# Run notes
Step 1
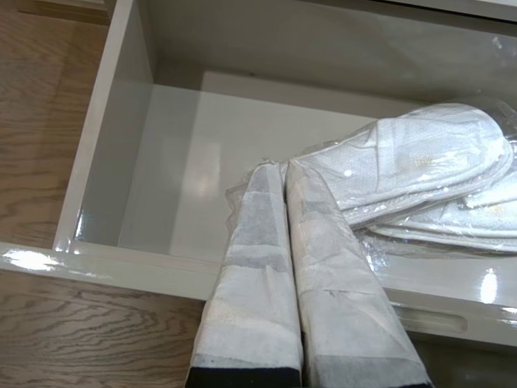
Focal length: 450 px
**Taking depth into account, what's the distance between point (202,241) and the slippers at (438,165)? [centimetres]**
About 28.2 centimetres

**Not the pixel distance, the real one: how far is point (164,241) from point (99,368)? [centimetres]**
About 45.6 centimetres

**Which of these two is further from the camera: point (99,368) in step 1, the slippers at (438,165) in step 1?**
Point (99,368) in step 1

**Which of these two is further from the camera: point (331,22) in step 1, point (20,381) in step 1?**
Point (20,381) in step 1

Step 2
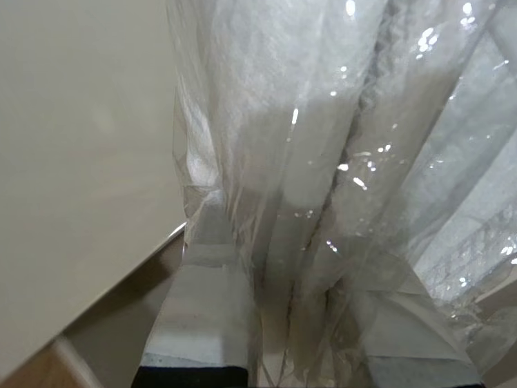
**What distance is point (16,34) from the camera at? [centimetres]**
About 38.5 centimetres

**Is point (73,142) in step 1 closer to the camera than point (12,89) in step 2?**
No

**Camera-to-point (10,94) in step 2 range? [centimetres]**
About 39.5 centimetres

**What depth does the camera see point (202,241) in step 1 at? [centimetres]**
About 54.0 centimetres

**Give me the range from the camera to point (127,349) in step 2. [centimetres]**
About 53.7 centimetres

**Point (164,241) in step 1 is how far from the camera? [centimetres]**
About 53.6 centimetres

